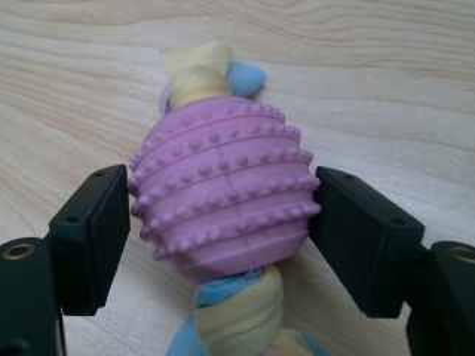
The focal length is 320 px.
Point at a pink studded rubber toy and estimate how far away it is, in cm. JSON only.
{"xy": [223, 184], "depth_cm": 7.6}
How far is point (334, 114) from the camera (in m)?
0.136
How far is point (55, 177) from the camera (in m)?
0.148
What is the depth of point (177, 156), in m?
0.081
